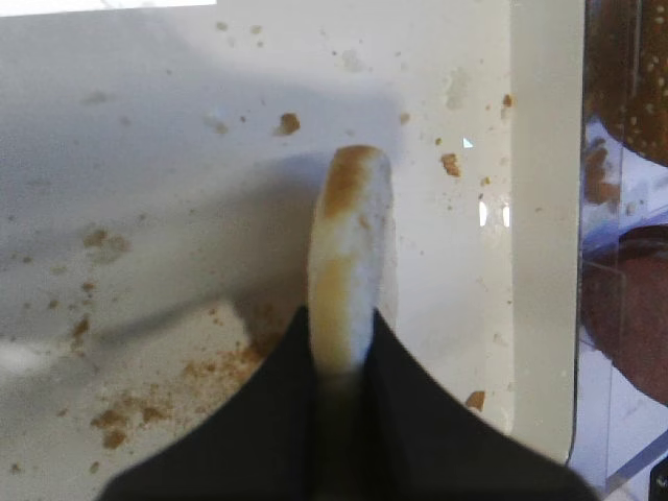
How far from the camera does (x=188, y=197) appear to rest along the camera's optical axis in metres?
0.139

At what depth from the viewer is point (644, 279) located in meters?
0.202

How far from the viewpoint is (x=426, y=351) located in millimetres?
199

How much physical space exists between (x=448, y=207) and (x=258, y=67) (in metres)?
0.087

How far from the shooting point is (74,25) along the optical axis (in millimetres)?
118

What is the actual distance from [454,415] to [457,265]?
5.11 inches

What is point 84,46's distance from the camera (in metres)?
0.120

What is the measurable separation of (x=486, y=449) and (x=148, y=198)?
0.341ft

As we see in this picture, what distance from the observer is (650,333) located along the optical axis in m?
0.204

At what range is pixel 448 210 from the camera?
189mm

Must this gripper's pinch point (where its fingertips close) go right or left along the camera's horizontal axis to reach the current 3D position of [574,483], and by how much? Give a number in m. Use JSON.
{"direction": "right", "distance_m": 0.024}

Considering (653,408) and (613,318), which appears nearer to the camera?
(613,318)

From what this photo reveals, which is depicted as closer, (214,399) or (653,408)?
(214,399)

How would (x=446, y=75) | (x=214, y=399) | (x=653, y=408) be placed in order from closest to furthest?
1. (x=214, y=399)
2. (x=446, y=75)
3. (x=653, y=408)

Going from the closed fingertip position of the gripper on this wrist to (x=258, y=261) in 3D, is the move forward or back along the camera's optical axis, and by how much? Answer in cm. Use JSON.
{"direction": "forward", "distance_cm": 3.3}

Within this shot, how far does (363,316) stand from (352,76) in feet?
0.293

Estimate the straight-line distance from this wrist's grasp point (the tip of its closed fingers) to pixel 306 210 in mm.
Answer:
51

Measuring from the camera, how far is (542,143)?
0.192 m

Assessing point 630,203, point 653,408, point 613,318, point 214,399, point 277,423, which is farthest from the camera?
point 653,408

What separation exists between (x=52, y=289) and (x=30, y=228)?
1.6 centimetres

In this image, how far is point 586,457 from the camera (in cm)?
23.0

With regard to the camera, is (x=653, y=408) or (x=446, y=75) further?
(x=653, y=408)

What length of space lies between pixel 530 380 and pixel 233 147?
168 mm

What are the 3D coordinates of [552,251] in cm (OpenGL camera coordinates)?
(8.6, -1.0, -20.2)

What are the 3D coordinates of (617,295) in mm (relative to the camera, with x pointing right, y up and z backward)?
(115, -28, -210)

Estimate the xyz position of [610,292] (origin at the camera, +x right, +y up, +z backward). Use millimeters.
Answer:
(113, -28, -213)

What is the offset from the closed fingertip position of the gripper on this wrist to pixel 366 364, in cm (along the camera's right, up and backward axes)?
(0.5, 0.3, 2.9)
